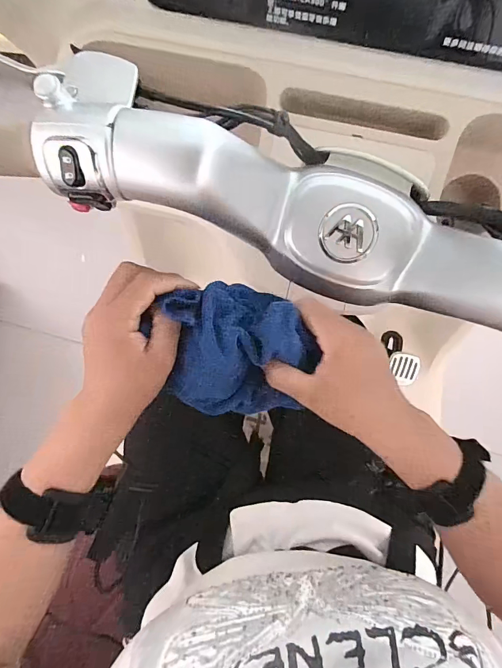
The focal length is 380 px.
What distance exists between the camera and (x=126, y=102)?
0.810 ft

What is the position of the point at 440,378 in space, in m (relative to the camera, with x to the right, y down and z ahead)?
(0.483, 0.114, 0.982)

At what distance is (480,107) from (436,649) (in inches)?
18.27

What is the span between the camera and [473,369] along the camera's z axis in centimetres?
167.3

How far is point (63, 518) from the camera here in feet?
0.923

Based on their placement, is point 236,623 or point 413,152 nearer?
point 236,623

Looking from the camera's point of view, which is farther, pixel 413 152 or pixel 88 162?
pixel 413 152

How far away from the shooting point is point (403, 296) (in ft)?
1.087

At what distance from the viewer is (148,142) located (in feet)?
0.753

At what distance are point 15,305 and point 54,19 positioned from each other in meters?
1.310

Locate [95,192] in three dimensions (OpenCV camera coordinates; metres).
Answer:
(-0.099, -0.091, 0.245)

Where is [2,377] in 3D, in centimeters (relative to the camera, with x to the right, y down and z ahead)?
(-94.8, 16.8, 146.3)

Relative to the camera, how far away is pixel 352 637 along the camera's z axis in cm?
21.0

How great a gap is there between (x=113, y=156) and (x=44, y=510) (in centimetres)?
24.2

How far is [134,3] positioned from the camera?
41.1cm

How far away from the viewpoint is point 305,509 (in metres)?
0.405

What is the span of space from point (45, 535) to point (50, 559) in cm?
4.5

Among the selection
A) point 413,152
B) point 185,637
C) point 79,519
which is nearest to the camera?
point 185,637

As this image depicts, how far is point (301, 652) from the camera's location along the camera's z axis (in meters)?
0.205

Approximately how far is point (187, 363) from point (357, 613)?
195mm

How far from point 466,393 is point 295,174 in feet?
5.578

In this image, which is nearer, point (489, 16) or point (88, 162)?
point (88, 162)

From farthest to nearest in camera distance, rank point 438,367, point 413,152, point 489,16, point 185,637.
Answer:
point 438,367 > point 489,16 > point 413,152 > point 185,637
